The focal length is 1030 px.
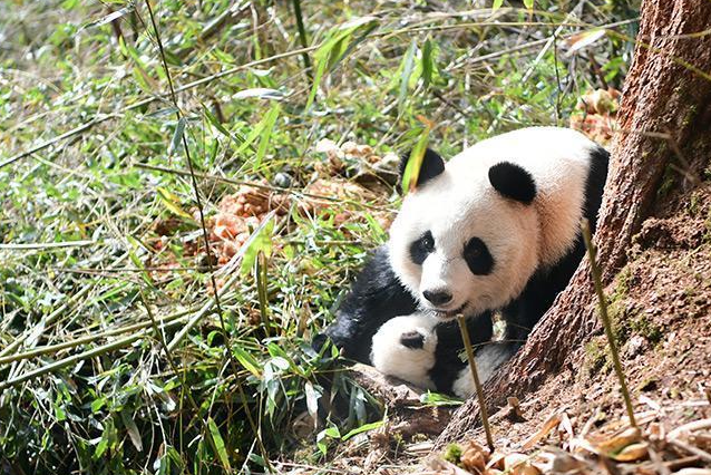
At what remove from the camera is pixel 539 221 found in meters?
3.20

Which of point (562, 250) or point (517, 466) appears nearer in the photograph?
point (517, 466)

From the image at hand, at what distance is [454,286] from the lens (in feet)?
10.1

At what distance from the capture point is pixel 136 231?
3912 millimetres

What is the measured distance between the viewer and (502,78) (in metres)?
4.65

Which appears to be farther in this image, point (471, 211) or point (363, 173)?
point (363, 173)

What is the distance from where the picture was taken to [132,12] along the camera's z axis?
17.0ft

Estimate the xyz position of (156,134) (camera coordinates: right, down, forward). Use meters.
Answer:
(-0.87, -0.45, 4.61)

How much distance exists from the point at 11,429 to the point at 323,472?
3.44 ft

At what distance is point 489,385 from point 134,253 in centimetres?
130

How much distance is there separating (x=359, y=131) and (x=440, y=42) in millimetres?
998

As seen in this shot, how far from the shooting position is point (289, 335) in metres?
3.30

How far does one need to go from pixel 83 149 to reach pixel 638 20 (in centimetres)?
235

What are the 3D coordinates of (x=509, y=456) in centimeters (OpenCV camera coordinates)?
(32, 45, 208)

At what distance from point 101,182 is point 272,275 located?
949 millimetres

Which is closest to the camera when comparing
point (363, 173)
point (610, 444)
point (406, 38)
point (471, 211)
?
point (610, 444)

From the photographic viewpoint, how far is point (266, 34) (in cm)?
531

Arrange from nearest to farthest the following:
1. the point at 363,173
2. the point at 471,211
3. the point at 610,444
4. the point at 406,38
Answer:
the point at 610,444 < the point at 471,211 < the point at 363,173 < the point at 406,38

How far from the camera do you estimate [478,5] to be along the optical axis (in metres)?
5.27

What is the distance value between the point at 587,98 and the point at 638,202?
185 cm

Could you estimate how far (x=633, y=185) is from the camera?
8.13ft

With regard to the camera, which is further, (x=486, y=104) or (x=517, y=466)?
(x=486, y=104)

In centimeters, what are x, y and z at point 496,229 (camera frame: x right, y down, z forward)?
(43, -3, 314)
